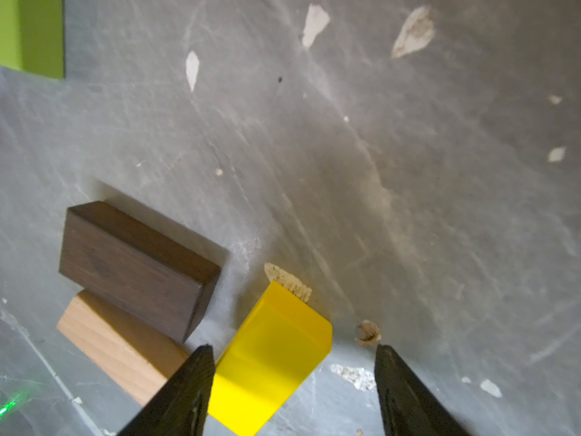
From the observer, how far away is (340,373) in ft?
0.344

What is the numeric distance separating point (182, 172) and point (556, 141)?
0.121m

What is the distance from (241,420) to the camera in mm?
99

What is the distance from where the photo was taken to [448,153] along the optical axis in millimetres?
77

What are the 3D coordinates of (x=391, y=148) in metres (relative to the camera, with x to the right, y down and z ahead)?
(0.033, -0.021, 0.080)

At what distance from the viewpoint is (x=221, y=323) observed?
4.30 inches

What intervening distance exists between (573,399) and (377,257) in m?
0.088

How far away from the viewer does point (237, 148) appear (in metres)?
0.088

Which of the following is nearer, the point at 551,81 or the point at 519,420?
the point at 551,81

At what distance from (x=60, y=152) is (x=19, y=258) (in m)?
0.062

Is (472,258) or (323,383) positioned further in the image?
(323,383)

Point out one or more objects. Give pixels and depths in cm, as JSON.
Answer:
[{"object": "dark brown block", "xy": [137, 264], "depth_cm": 9.1}, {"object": "yellow block", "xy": [273, 358], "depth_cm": 9.0}, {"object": "tan block", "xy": [114, 344], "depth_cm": 10.5}]

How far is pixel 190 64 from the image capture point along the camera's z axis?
84mm

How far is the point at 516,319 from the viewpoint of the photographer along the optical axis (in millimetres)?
86

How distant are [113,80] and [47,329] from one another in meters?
0.128

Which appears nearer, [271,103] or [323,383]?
[271,103]

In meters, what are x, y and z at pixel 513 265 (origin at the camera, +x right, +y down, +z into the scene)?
(0.074, 0.015, 0.082)

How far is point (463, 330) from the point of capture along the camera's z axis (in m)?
0.091
